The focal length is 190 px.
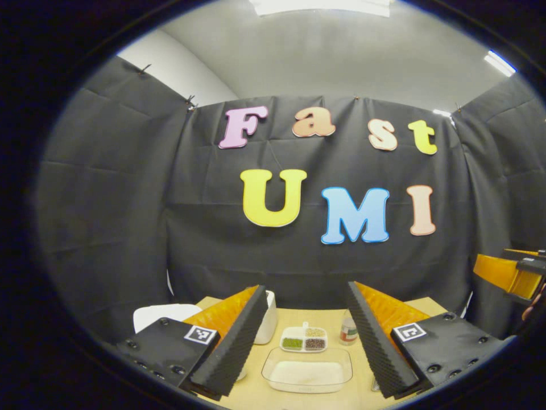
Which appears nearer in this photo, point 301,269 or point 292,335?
point 292,335

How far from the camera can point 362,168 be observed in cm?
71.5

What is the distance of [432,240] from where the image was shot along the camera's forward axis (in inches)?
23.27

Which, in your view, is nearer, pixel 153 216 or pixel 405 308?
pixel 405 308

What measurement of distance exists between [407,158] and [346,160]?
317 millimetres

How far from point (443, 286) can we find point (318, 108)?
1240mm

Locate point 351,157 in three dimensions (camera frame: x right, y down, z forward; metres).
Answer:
(0.343, -0.244, 0.726)

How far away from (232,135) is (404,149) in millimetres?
853

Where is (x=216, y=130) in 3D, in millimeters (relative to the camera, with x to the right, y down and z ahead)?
(-313, -443, 866)

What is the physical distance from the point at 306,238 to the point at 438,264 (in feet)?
2.322

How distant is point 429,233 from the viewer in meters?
0.607

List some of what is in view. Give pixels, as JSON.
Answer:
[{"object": "white rice cooker", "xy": [268, 322]}]

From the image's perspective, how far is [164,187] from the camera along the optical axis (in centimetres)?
84.8

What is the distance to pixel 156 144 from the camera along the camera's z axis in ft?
2.535

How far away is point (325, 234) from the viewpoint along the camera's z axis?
721mm

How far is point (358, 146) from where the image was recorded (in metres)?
0.720

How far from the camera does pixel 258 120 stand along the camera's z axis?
0.819m

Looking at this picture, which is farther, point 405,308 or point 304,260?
point 304,260
